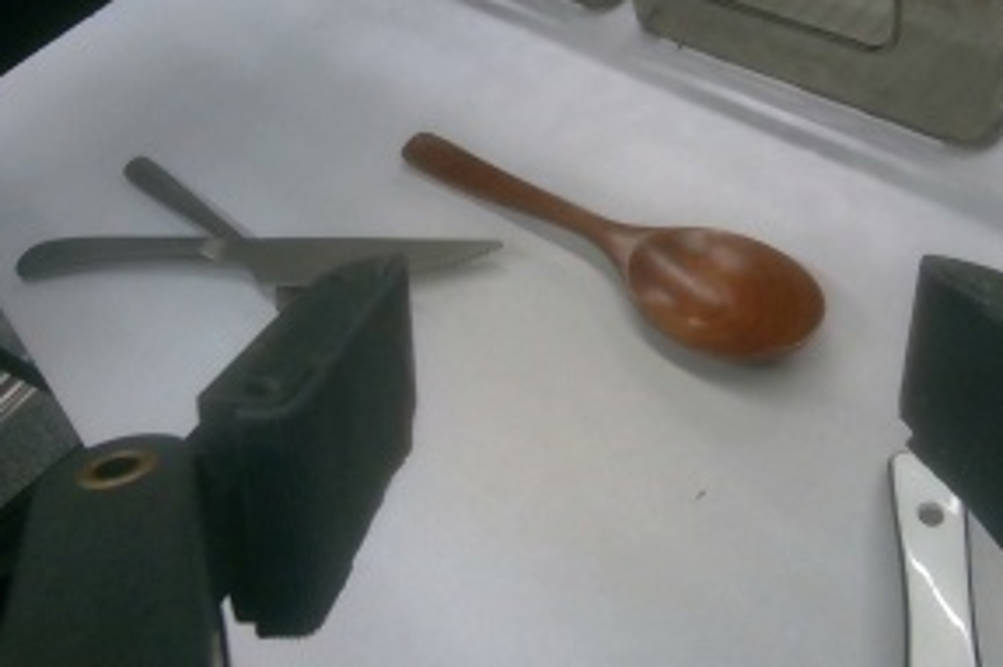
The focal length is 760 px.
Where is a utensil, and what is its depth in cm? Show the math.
Location: (927, 504)
Edges: (903, 562), (966, 556)
Size in the image = sqrt((966 - 903)^2 + (562 - 556)^2) = 63 px
Real size ≈ 1.4 cm
Depth = focal length * real size / size in the image = 760 * 1.4 / 63 = 16.9 cm
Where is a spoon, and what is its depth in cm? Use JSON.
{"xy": [721, 291], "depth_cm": 22.2}
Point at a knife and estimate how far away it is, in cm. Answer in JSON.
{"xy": [288, 260], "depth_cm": 28.8}
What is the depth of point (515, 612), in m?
0.202
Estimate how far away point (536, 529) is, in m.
0.214
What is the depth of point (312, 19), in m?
0.391
